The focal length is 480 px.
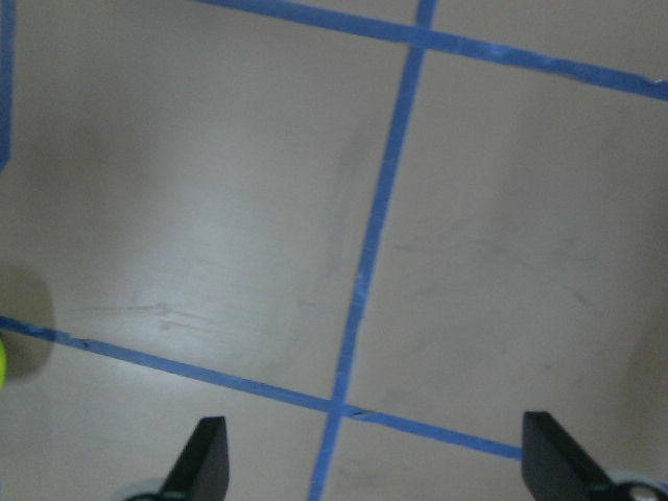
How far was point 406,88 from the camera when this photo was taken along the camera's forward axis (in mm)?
270

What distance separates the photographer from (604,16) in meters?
0.250

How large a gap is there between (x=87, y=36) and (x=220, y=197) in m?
0.121

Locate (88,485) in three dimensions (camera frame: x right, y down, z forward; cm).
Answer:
(-19.2, 18.2, 36.6)

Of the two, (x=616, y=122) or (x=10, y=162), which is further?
(x=10, y=162)

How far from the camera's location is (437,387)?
314 mm

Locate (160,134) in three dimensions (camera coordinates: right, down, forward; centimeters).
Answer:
(-10.9, -6.9, 29.2)

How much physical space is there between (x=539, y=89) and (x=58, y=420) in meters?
0.391

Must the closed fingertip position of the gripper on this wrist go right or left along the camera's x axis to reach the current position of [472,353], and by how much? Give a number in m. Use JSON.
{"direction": "right", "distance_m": 0.073}

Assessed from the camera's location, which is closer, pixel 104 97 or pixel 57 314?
pixel 104 97

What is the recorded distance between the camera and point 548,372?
11.91 inches

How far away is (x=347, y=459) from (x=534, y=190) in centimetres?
21.8

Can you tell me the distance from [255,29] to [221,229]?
0.389ft

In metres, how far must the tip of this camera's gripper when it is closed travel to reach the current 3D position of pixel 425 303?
0.149

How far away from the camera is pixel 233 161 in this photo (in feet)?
0.956

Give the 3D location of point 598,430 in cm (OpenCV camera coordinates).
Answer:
(16.6, 11.8, 30.9)

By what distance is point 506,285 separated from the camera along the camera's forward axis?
29.2 centimetres

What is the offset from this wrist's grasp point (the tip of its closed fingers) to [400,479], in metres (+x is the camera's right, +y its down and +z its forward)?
(0.031, 0.101, 0.174)

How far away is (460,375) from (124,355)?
0.747ft

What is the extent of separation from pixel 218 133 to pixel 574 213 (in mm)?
213

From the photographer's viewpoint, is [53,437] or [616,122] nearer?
[616,122]

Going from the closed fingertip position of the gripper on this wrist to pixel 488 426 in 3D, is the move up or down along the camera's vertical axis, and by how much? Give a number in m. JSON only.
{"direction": "down", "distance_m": 0.058}

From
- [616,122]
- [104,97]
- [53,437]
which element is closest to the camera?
[616,122]

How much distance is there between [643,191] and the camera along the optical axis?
10.61 inches

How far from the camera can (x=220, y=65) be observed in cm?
27.8

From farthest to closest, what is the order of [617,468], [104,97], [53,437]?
[53,437], [617,468], [104,97]

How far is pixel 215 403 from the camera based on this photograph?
335 millimetres
